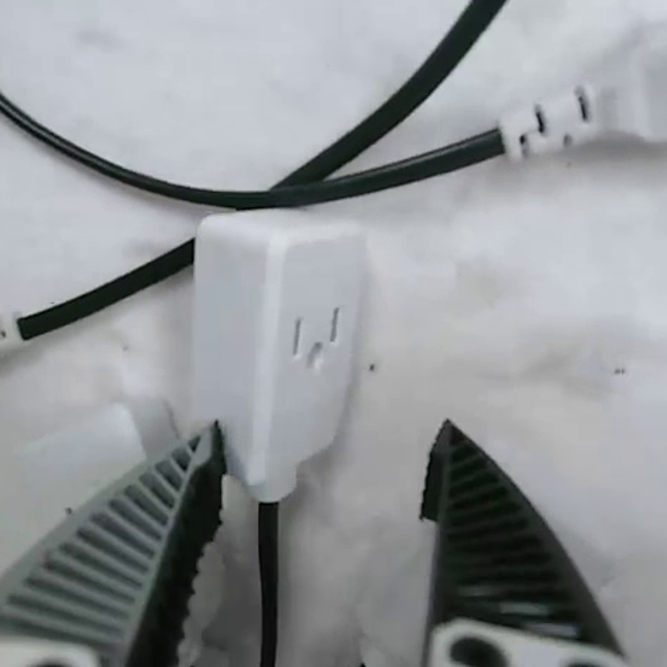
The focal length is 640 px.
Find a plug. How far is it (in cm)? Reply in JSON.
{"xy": [278, 273], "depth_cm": 10.5}
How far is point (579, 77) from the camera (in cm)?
12.2
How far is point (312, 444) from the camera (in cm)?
12.4
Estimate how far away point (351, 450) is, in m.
0.14
